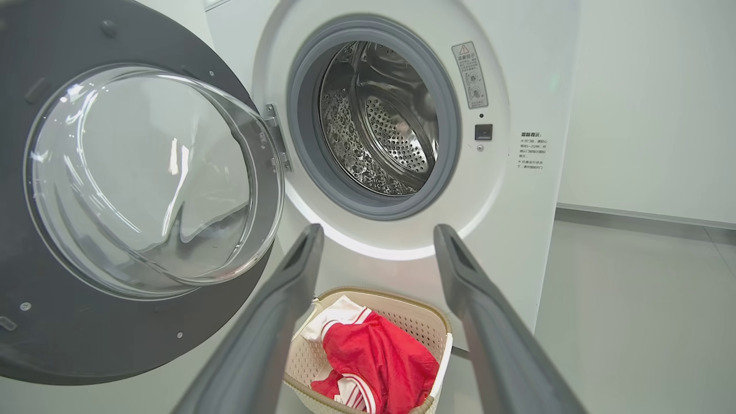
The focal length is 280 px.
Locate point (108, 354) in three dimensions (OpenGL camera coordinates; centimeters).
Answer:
(-26.6, -15.6, -28.5)

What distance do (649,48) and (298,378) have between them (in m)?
1.104

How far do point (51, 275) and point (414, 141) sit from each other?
0.755 m

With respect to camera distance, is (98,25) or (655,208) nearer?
(98,25)

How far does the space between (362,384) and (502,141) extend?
442mm

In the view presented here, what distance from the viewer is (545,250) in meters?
0.382

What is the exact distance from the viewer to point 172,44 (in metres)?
0.349

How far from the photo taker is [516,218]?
1.259 feet

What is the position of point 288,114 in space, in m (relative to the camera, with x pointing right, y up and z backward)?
(-0.140, 0.170, -0.530)

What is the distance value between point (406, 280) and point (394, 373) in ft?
0.533

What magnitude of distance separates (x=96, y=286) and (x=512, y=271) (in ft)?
1.691

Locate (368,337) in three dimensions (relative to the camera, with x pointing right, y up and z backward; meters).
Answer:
(0.010, -0.237, -0.505)

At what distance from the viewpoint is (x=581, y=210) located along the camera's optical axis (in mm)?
1012

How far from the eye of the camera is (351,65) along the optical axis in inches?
29.16

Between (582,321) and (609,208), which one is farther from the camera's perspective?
(609,208)

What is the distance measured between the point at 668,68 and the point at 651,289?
21.58 inches

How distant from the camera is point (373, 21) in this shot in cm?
37.0

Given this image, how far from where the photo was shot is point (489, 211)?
400 mm

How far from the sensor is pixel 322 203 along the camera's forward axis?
1.994 feet

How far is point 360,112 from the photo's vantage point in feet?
2.690

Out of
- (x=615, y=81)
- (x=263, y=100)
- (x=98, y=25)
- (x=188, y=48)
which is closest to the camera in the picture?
(x=98, y=25)

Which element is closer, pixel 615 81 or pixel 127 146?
pixel 127 146

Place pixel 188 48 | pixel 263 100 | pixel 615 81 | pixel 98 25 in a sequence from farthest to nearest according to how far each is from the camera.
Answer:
1. pixel 615 81
2. pixel 263 100
3. pixel 188 48
4. pixel 98 25
